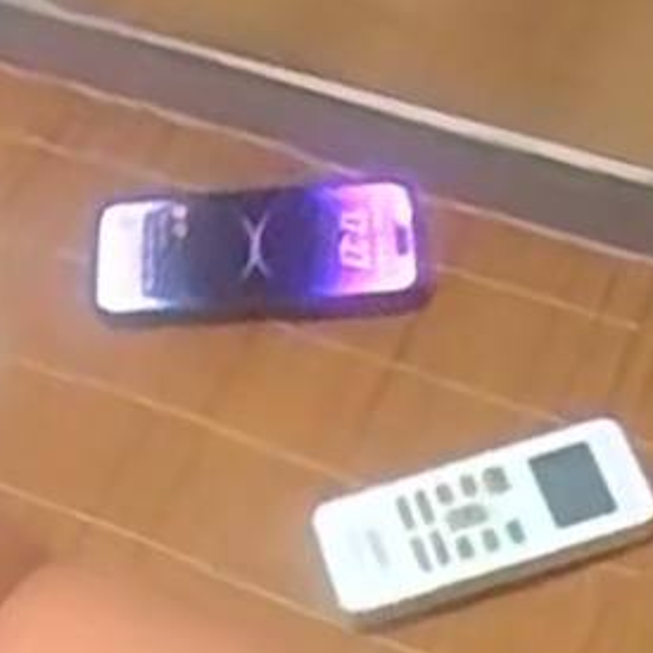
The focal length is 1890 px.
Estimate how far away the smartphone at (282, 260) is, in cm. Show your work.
Edge pixels: (94, 265), (427, 242)
True span across the line of sight ≈ 15.3 cm
Apparent span = √((427 − 94)² + (265 − 242)²) = 334 px
Distance from the camera = focal length × true span / apparent span = 1890 × 15.3 / 334 = 86.6 cm
